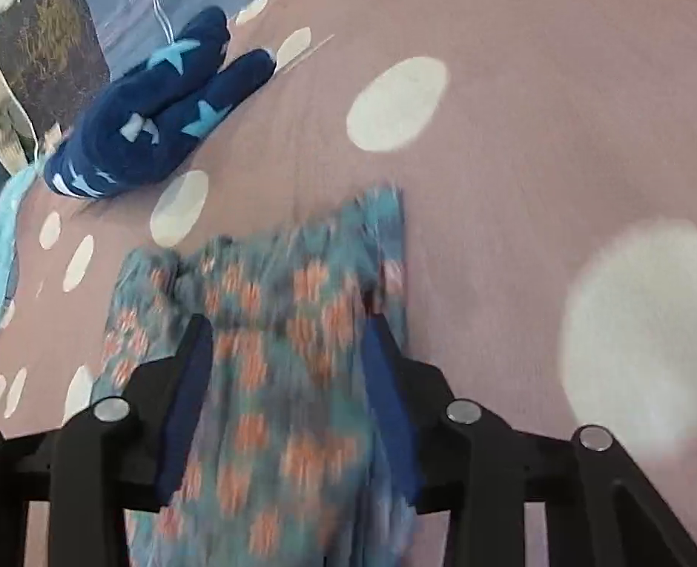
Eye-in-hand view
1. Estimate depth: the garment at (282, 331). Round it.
8 inches.
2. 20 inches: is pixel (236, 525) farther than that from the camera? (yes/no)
No.
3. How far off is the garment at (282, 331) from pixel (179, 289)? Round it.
4 inches.
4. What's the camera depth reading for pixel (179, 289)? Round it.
11 inches.
